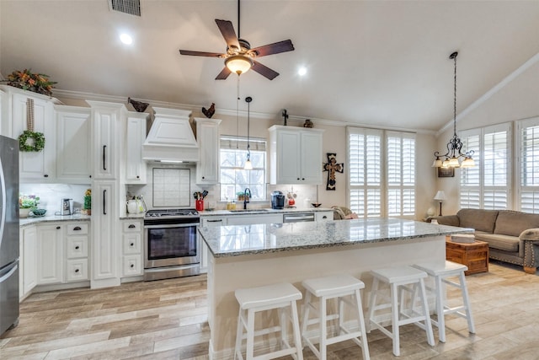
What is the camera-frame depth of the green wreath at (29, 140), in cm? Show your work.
Edges: (18, 140), (45, 140)
Actual span across the line of sight ≈ 35.1 cm
Span in the image = 45 − 18 = 27 px
Focal length ≈ 260 px
Depth = focal length × actual span / span in the image = 260 × 35.1 / 27 = 338.0 cm
